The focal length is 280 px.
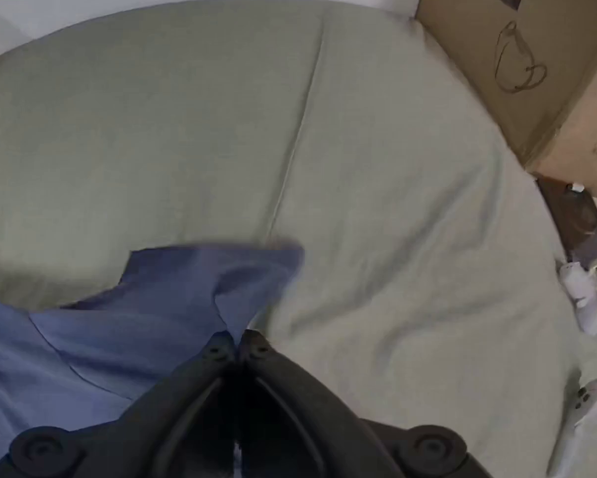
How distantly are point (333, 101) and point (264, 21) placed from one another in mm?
308

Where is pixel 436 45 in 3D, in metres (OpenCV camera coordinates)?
(0.359, -0.438, 0.525)

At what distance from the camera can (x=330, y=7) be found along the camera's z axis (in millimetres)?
551

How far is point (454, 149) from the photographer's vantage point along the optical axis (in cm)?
34.9

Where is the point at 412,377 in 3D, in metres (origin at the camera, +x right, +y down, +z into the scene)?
(0.104, 0.119, 0.219)

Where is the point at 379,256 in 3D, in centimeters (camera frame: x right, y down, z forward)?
(7.7, 1.7, 26.2)

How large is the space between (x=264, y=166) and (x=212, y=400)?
0.252m

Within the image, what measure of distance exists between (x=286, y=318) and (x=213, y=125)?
23.6 centimetres

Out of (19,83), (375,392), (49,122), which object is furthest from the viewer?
(19,83)

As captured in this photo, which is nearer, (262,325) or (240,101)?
(262,325)

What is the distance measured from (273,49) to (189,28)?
20.6cm

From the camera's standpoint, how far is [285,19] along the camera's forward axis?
479mm

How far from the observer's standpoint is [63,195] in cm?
24.2

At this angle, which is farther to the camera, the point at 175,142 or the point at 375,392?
the point at 175,142

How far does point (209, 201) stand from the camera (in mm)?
263

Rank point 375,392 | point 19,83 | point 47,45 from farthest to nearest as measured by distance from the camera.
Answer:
1. point 47,45
2. point 19,83
3. point 375,392

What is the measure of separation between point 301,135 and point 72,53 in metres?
0.584

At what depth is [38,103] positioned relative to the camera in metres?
0.309

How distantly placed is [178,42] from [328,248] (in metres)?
0.471

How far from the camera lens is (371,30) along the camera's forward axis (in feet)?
1.633

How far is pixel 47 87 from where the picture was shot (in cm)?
33.1

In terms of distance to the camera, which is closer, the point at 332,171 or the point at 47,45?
the point at 332,171

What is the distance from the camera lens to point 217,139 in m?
0.300
